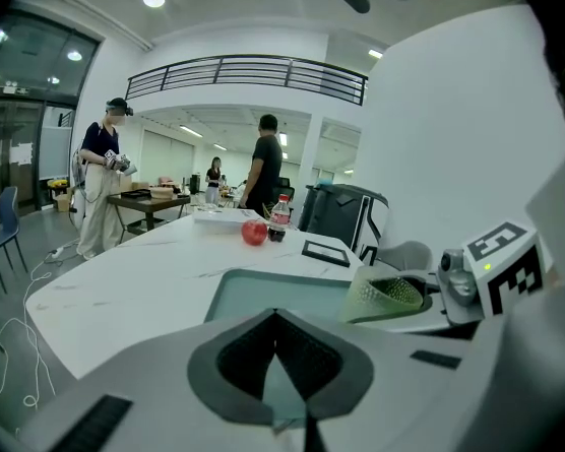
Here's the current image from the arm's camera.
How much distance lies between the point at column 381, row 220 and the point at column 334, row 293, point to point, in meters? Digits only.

1.306

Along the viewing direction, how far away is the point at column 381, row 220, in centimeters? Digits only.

130.7

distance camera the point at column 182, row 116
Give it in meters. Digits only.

3.185

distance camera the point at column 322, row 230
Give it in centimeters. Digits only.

136.6

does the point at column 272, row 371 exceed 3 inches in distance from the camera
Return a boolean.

True

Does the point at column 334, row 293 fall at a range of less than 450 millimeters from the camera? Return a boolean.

True

